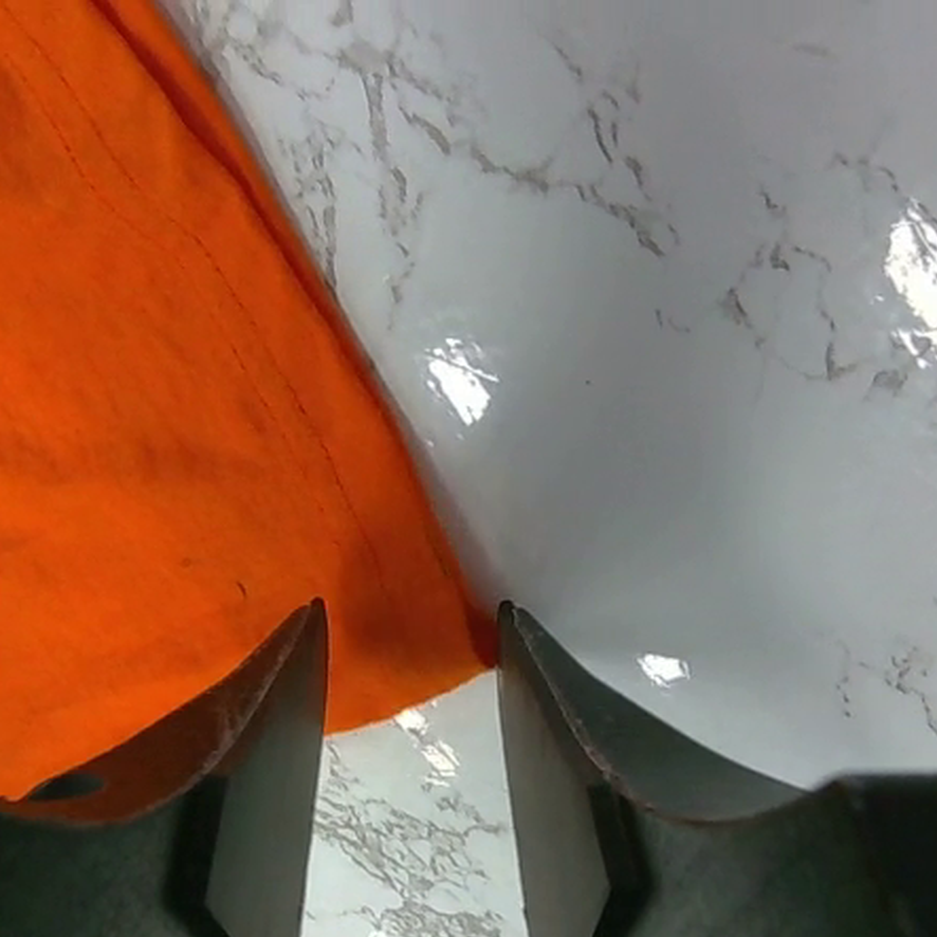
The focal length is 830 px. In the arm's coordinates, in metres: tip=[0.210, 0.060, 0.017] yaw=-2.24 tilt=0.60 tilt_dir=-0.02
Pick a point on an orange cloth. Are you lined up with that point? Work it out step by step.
Orange cloth: pixel (24, 424)
Where the gripper would land if lowered straight down: (423, 608)
Offset right in the image ≈ -0.089 m
Offset up in the image ≈ 0.028 m
Image right, in the arm's axes = (cos(yaw), sin(yaw)) = (cos(-2.24), sin(-2.24)) = (-0.620, -0.784)
Image up, in the arm's axes = (-sin(yaw), cos(yaw)) = (0.784, -0.620)
Move = offset right · image right + offset up · image up = -0.089 · (-0.620, -0.784) + 0.028 · (0.784, -0.620) = (0.077, 0.052) m
Goal = tip + move = (0.210, 0.060) + (0.077, 0.052) = (0.287, 0.112) m
Distance to move = √(0.077² + 0.052²) = 0.093 m
Lined up (within 0.02 m)? 0.093 ≥ 0.02, so no
